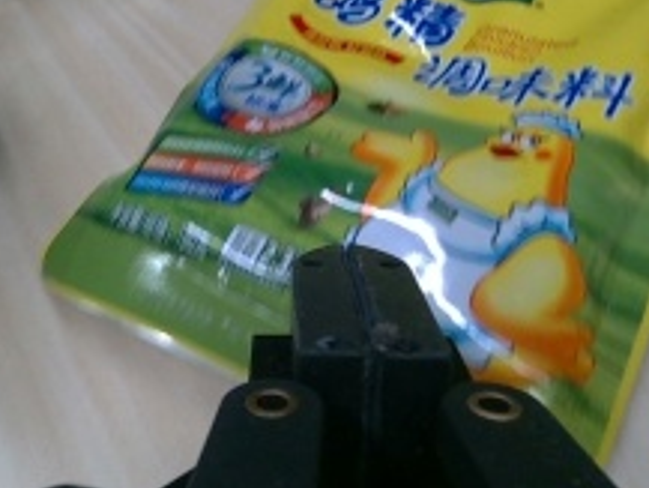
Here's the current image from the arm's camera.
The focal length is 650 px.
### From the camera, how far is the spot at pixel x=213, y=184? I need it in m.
0.167m, roughly.

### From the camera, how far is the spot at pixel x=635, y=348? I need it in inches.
It's about 5.9in away.

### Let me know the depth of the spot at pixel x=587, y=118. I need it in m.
That's 0.178m.

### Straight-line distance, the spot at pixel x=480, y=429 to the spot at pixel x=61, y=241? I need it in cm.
I'd say 13.8cm.

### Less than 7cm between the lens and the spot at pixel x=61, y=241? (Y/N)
N.

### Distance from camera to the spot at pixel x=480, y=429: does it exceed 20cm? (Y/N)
N.

